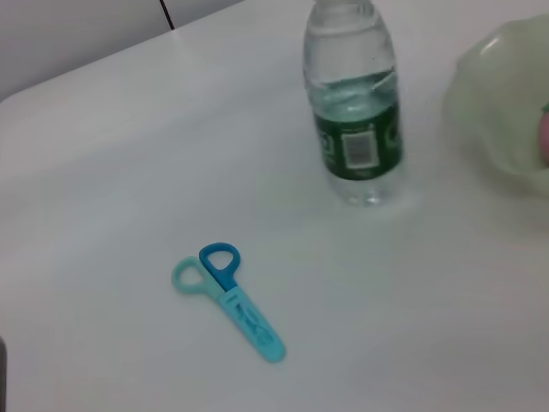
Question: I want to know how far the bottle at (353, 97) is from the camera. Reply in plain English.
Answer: Estimated at 16.0 inches.

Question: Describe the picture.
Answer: A white table holds blue scissors with a covered blade, a clear bottle with a green label, and part of a pale green bowl with something pink in it.

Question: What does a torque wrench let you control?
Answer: How tightly a fastener is turned

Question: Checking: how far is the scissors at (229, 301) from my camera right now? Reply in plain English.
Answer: That's 16.7 inches.

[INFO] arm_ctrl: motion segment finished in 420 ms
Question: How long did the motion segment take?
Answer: 420 ms

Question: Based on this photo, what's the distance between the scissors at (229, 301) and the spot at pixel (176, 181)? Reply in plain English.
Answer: They're about 6.7 inches apart.

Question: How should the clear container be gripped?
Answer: Hold it gently around the middle and keep it upright, since it has liquid inside and may squash.

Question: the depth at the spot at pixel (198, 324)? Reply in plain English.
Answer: It's roughly 16.8 inches from the lens.

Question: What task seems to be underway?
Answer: Possibly tabletop pick-and-place, but it's unclear

